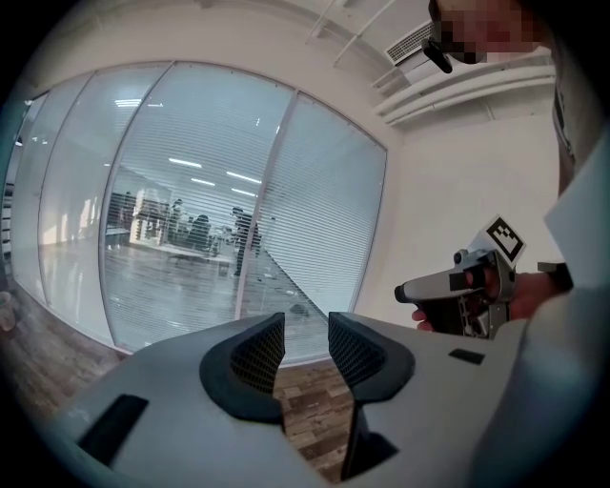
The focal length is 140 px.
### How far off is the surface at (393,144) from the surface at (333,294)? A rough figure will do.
approximately 184 centimetres

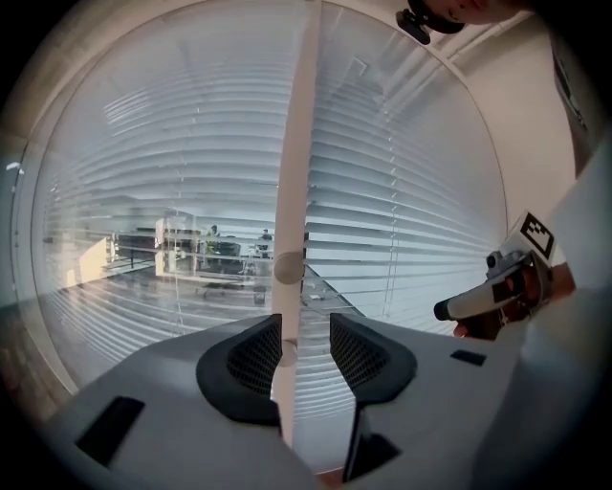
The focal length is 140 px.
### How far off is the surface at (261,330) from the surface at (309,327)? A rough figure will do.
approximately 13 centimetres

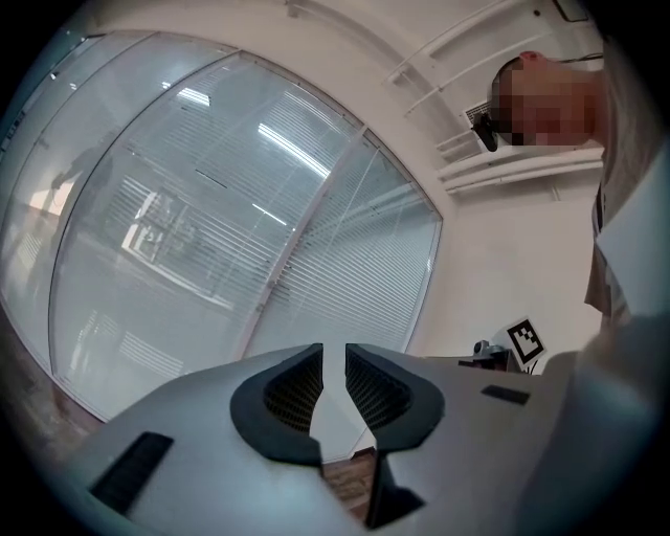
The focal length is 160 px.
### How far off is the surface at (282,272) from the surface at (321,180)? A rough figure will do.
approximately 52 centimetres

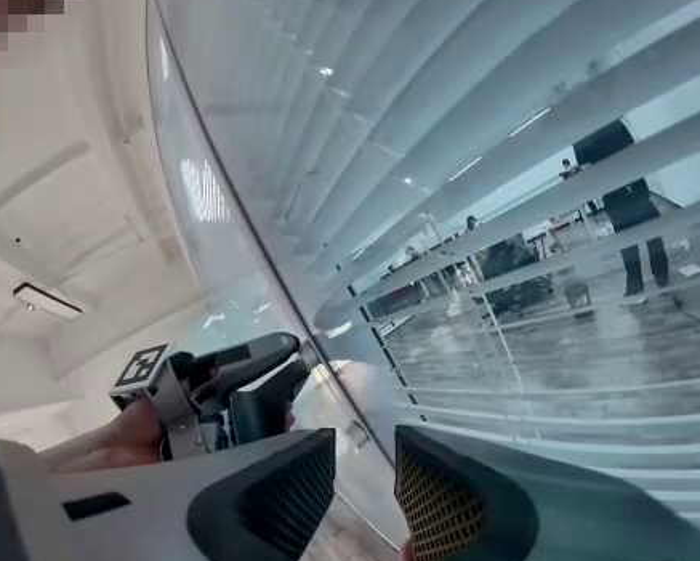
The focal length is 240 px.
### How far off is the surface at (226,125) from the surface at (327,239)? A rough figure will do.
approximately 21 centimetres

